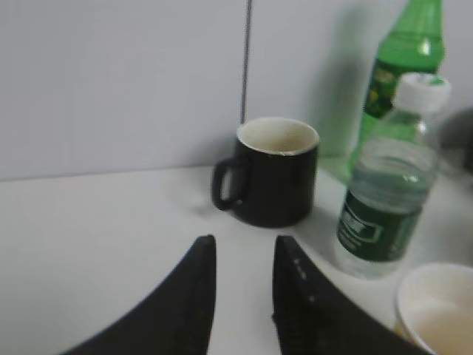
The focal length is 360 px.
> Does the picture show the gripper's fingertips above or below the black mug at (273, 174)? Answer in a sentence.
The gripper's fingertips appear below the black mug at (273, 174) in the picture.
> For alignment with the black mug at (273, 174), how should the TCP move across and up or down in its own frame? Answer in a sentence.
It's 3.0 cm right and 5.0 cm down.
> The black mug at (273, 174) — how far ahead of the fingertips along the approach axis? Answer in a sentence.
That'd be 20.6 cm.
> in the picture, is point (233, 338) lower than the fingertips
Yes.
